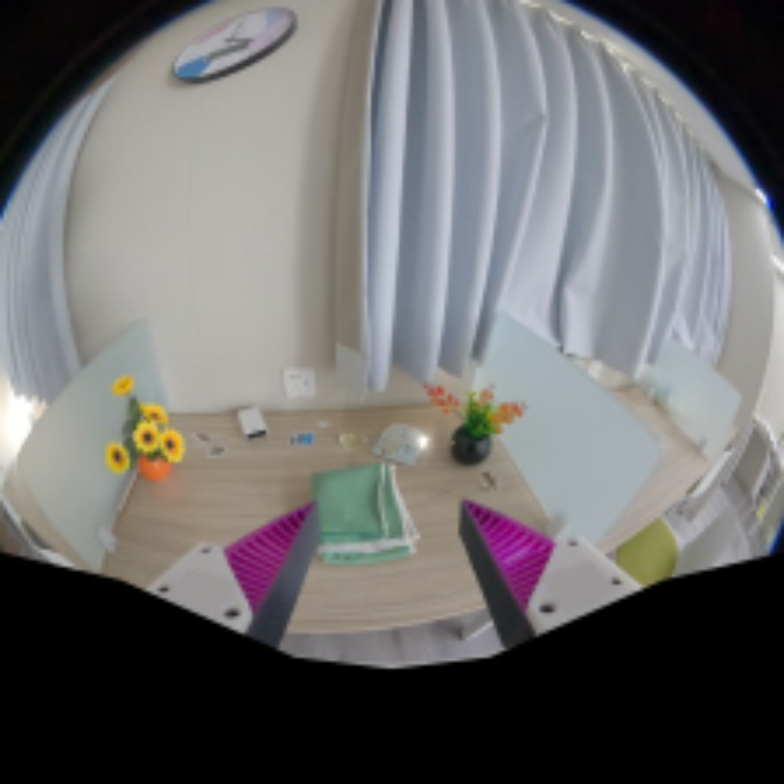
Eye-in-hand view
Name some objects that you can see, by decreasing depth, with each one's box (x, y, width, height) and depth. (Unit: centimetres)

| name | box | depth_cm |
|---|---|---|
| white box | [238, 406, 32, 32] | 75.6 |
| black flower vase | [452, 427, 42, 39] | 70.7 |
| red and green plant | [424, 385, 104, 56] | 68.7 |
| green folded cloth | [312, 462, 101, 102] | 57.4 |
| orange flower vase | [136, 455, 36, 28] | 53.4 |
| yellow sunflower | [140, 402, 28, 22] | 53.2 |
| yellow sunflower | [161, 430, 25, 32] | 51.9 |
| frosted glass divider | [472, 315, 190, 227] | 48.8 |
| yellow sunflower | [133, 424, 28, 31] | 47.3 |

